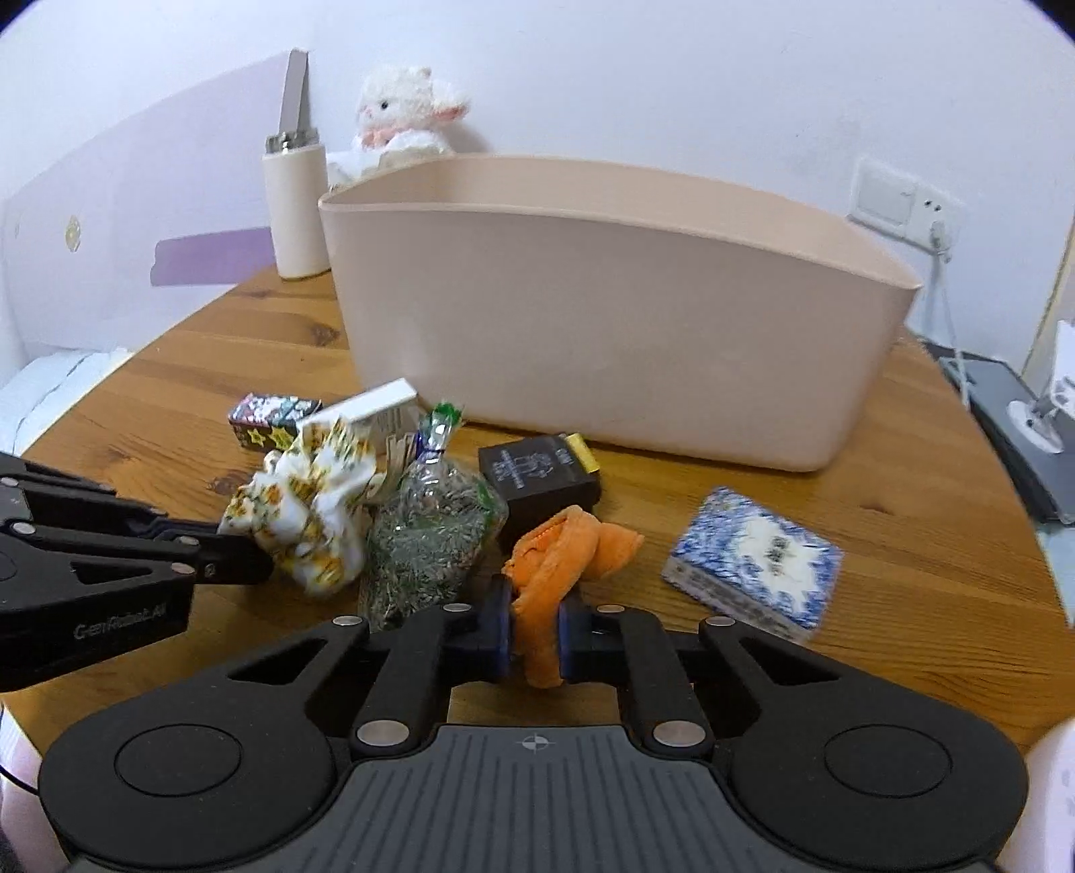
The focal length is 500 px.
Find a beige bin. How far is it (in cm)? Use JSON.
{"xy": [636, 307], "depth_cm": 19.3}
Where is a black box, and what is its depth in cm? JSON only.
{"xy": [539, 477], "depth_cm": 19.7}
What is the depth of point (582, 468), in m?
0.201
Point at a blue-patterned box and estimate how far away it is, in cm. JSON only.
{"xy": [740, 559], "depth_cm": 18.1}
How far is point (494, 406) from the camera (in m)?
0.250
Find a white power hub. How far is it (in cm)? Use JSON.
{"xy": [890, 201], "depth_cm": 46.5}
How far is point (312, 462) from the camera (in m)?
0.168
